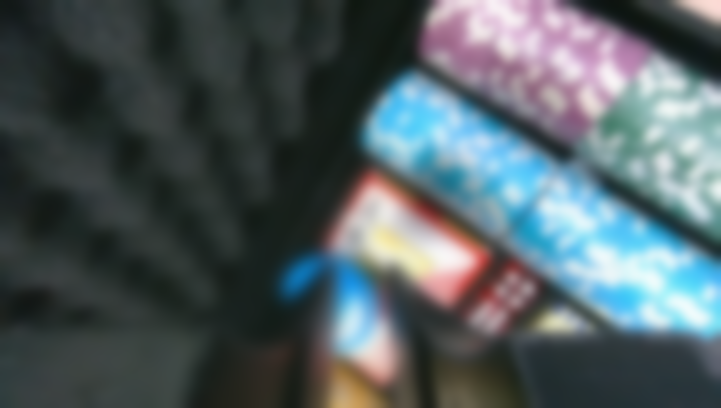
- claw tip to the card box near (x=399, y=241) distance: 29 mm.
